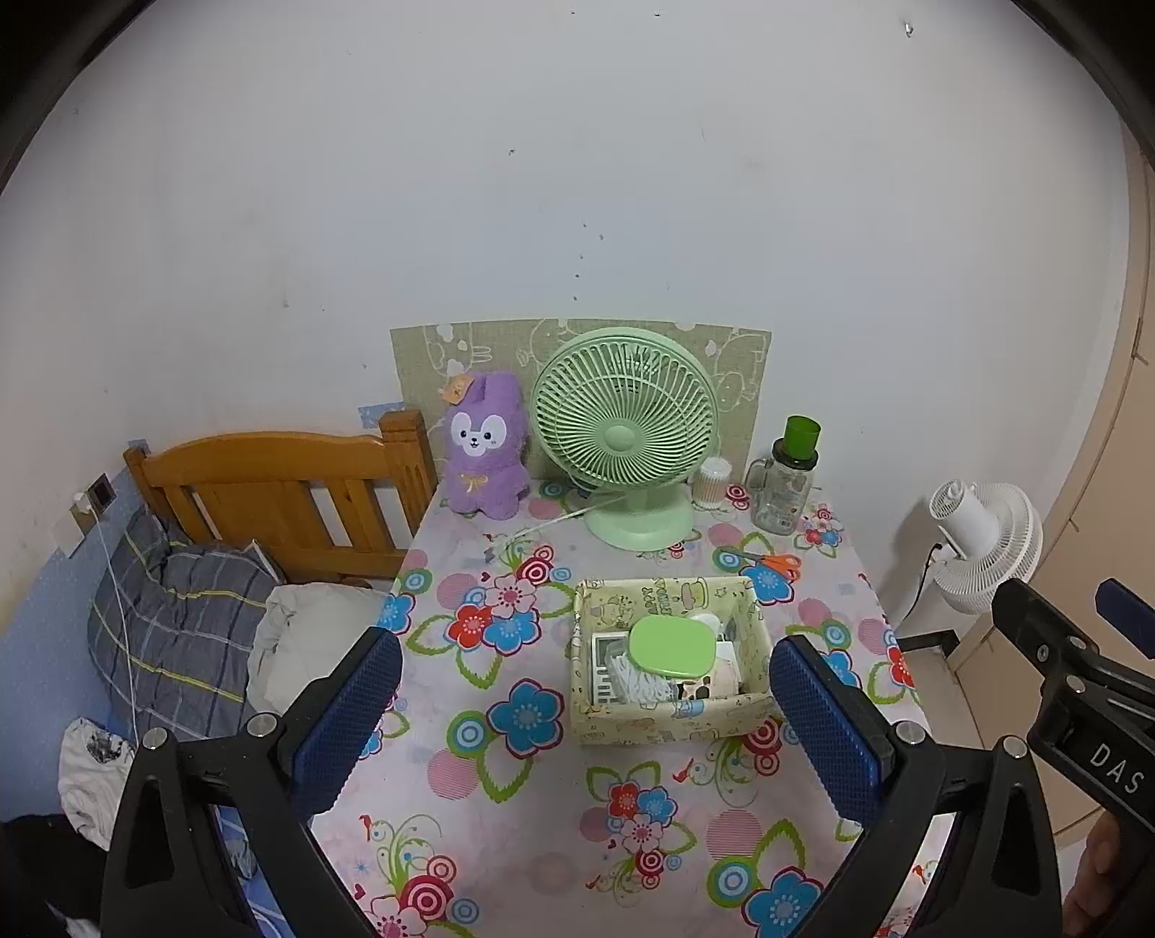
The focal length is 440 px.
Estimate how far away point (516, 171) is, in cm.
47.0
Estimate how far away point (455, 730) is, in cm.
42.6
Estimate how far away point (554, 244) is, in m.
0.542
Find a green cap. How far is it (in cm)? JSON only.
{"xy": [800, 438], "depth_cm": 56.7}
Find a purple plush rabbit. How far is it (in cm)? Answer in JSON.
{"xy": [487, 477], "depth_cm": 66.0}
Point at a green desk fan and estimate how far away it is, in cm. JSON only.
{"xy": [623, 408], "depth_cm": 45.9}
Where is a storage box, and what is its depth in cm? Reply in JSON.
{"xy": [603, 604], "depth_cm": 48.6}
